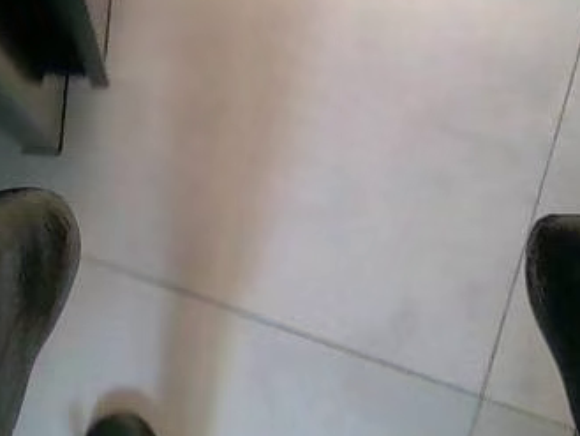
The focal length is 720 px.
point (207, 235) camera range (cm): 66
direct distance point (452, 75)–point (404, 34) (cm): 6
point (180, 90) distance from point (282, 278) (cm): 20
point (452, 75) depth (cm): 71
